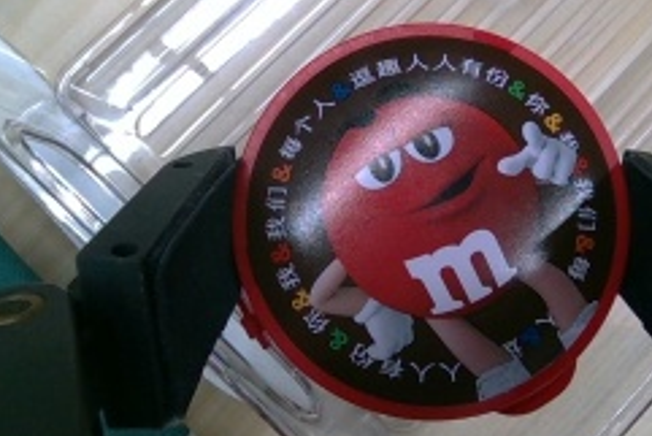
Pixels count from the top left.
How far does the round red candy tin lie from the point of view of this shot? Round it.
8 cm

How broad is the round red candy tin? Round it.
6 cm

